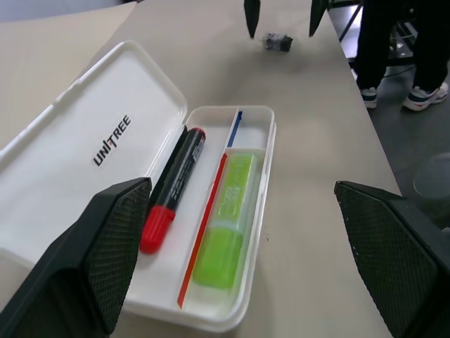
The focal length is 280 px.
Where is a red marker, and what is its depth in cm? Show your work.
Position in the image: (174, 186)
Edge pixels: (163, 186), (181, 195)
Size in pixels = sqrt((181 - 163)^2 + (195 - 186)^2) = 20 px
True size: about 1.6 cm
Depth = focal length * true size / size in pixels = 280 * 1.6 / 20 = 22.4 cm
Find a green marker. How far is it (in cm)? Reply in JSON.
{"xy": [228, 219], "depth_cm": 19.7}
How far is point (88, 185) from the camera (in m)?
0.187
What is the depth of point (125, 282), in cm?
7.7
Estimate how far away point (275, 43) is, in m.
0.382
